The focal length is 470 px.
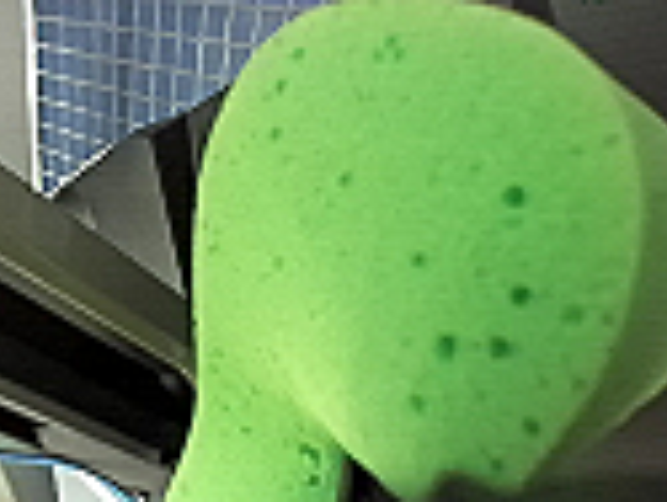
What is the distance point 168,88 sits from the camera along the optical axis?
76.7cm

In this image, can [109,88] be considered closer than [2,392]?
No

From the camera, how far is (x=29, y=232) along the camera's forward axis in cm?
18.4

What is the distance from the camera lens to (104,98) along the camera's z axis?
852 millimetres

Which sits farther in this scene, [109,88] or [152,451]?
[109,88]

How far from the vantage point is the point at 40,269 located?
0.18 meters

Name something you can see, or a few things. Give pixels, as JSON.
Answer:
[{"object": "sponge", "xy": [418, 253]}]

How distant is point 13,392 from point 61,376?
0.02 meters

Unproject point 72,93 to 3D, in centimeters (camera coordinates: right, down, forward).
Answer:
(-52.0, -31.3, 89.8)

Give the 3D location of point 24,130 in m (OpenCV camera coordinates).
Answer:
(-0.684, -0.266, 0.990)

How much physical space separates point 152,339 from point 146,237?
0.26 m

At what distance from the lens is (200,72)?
727mm

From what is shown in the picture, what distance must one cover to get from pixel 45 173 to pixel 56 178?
4.6 centimetres

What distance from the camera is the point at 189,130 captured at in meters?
0.46

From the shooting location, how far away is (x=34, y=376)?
0.18 metres

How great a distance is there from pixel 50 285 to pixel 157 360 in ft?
0.22

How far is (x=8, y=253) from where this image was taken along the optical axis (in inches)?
6.95
